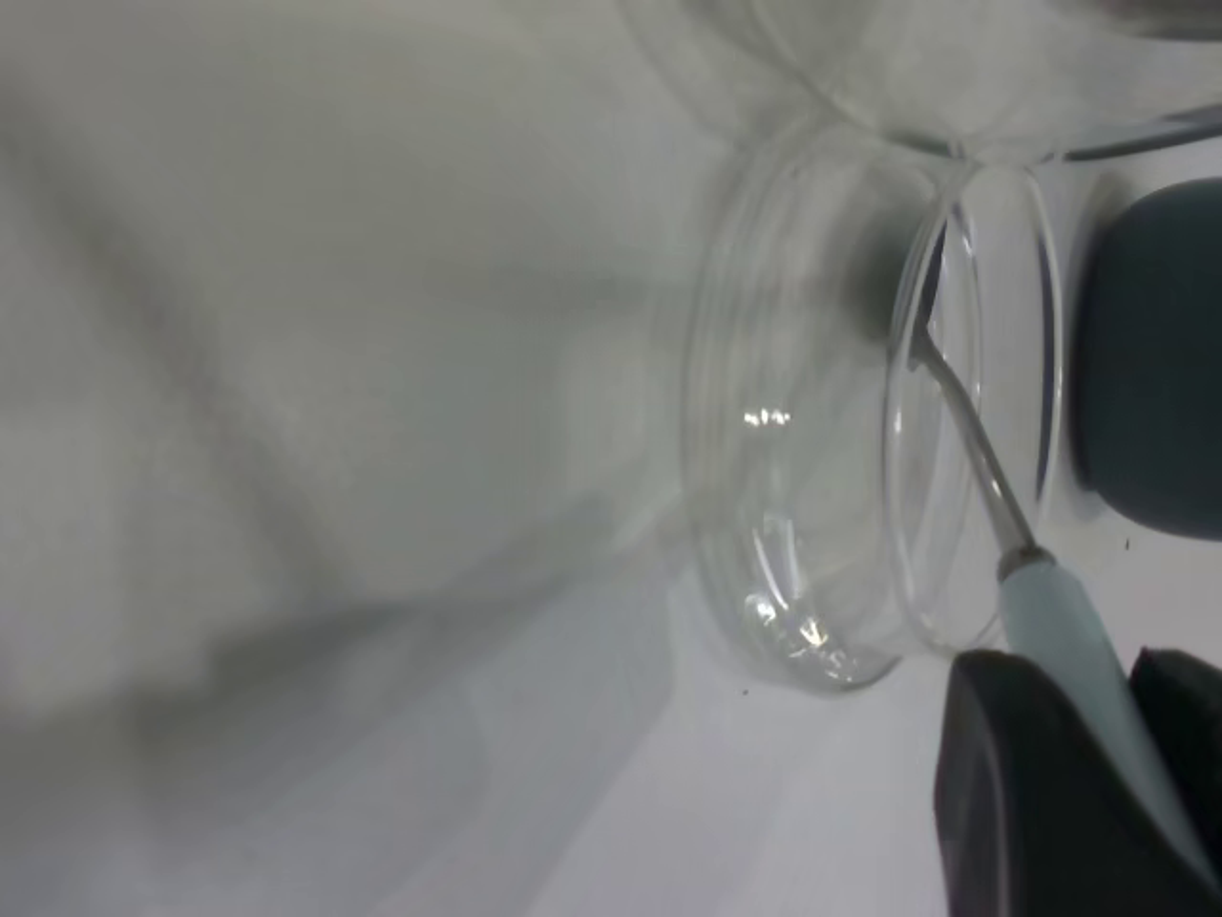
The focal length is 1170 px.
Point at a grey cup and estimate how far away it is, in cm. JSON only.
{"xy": [1156, 365], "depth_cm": 29.1}
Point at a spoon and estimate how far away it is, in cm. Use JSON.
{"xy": [1051, 614], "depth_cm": 12.7}
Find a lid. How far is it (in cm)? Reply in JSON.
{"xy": [802, 478], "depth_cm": 18.8}
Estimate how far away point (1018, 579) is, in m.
0.134
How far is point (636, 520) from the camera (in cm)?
15.4
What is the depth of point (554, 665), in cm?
14.4
